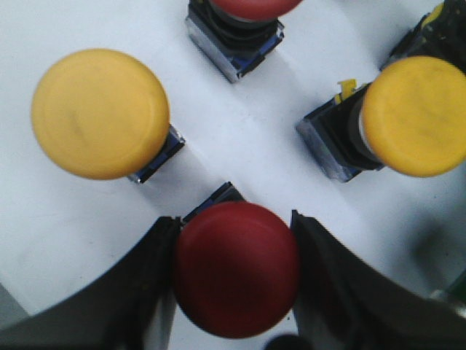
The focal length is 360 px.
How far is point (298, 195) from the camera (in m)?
0.183
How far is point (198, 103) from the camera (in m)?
0.179
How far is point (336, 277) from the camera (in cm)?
8.3
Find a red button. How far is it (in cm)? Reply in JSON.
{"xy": [237, 271], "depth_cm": 10.1}
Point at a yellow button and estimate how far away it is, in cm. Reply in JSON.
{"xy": [100, 112], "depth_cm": 10.1}
